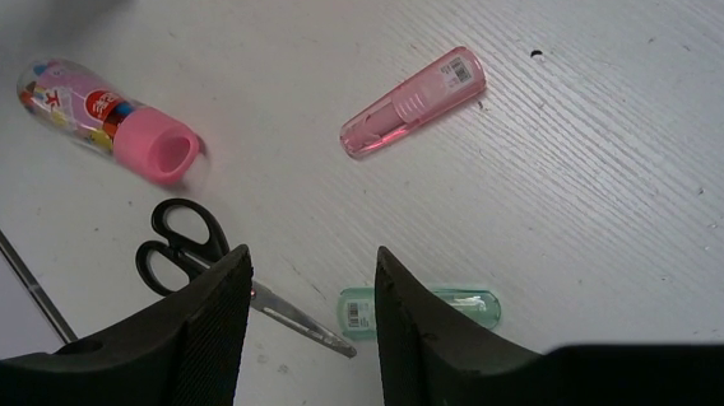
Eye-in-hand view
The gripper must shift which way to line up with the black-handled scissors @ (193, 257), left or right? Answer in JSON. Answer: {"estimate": "left"}
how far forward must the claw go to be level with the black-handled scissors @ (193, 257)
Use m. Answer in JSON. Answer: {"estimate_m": 0.093}
